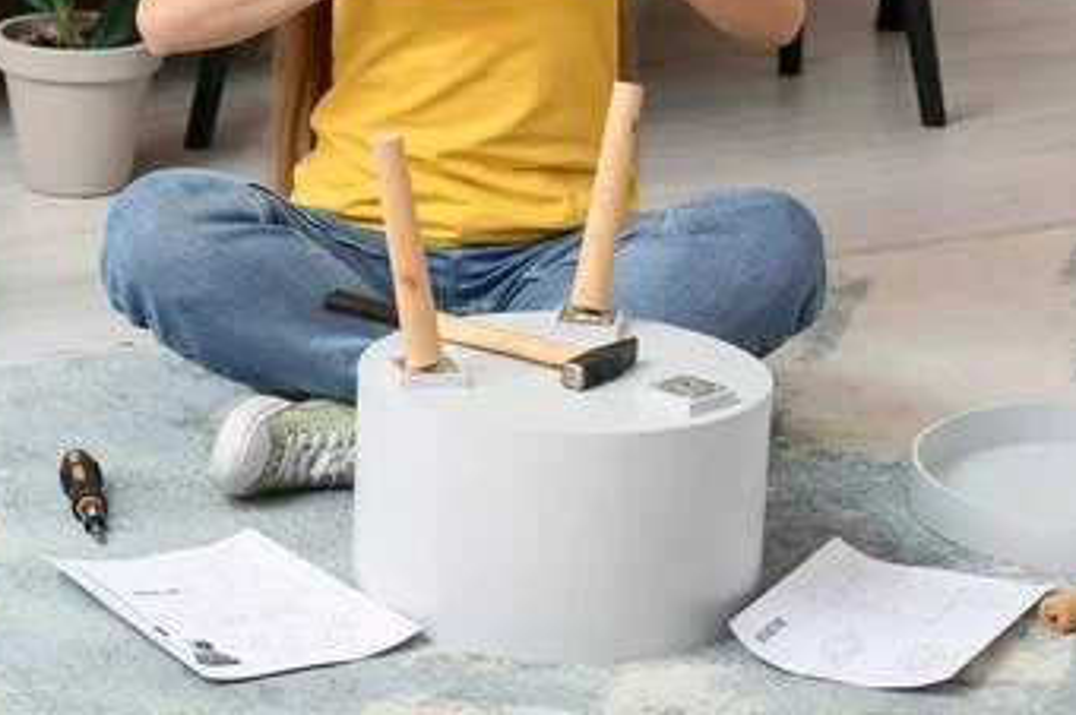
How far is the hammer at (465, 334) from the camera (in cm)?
291.2
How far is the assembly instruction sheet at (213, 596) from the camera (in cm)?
297.8
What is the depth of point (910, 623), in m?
2.986
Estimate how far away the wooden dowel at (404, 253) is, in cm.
287.3
